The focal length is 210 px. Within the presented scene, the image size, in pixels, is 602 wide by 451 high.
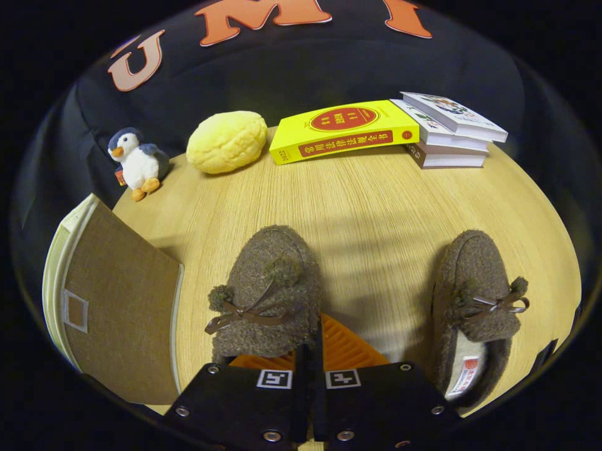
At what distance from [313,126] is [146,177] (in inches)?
16.48

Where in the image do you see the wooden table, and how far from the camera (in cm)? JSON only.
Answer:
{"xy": [368, 200], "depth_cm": 26.9}

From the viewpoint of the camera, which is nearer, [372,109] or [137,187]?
[372,109]

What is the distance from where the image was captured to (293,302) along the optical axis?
0.12 metres

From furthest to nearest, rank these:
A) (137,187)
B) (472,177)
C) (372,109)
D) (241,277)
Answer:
(137,187)
(372,109)
(472,177)
(241,277)

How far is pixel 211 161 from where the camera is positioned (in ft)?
1.10

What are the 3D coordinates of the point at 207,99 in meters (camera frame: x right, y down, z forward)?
(-0.283, -0.431, 0.454)

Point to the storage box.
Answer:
[113,300]

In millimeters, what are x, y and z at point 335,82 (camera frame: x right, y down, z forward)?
(82, -434, 408)

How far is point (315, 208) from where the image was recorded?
0.922ft

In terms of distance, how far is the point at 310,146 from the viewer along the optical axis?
32.9 cm

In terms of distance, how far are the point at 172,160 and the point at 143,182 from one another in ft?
0.57

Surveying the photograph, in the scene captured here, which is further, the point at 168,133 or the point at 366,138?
the point at 168,133

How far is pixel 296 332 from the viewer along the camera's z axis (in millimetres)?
103

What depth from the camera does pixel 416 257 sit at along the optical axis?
203 millimetres

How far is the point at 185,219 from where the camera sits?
32.6cm

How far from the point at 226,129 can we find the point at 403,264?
0.36 meters

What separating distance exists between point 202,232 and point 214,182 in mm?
139

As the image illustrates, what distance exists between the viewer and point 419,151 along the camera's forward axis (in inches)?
11.15
